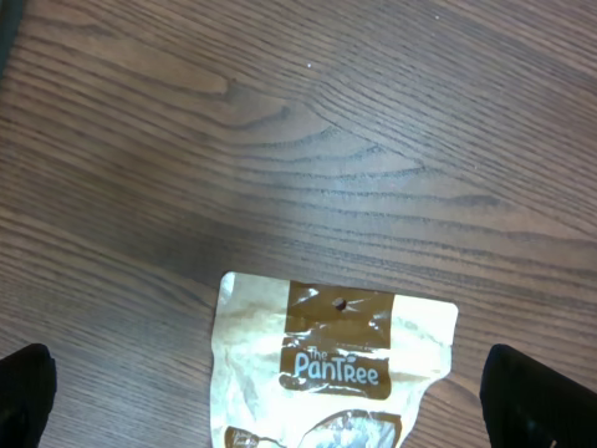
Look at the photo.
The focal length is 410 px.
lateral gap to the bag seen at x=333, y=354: 1.9 inches right
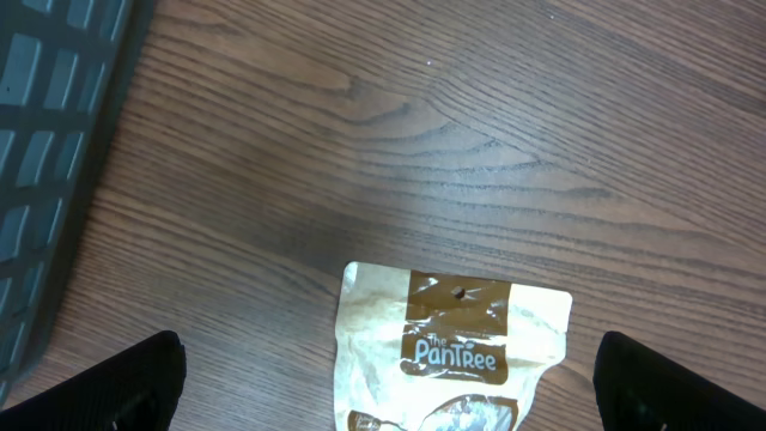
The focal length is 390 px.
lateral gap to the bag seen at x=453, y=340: 1.9 inches right
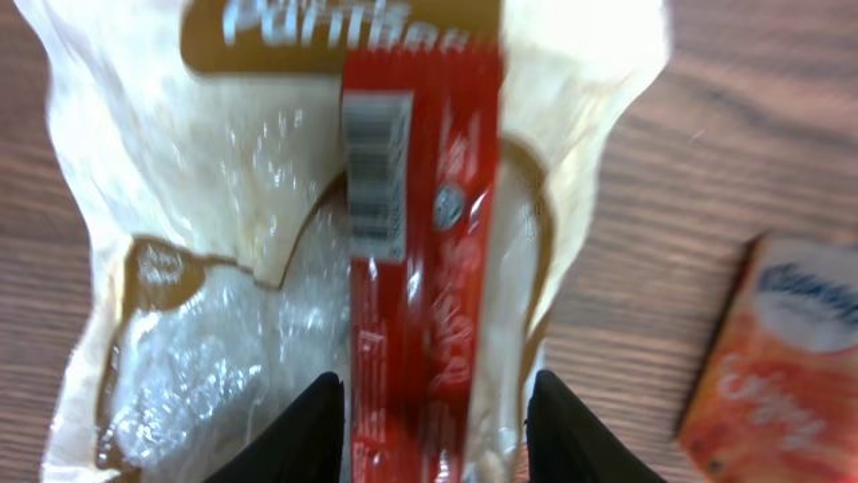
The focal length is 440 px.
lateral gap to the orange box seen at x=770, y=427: 3.7 inches right
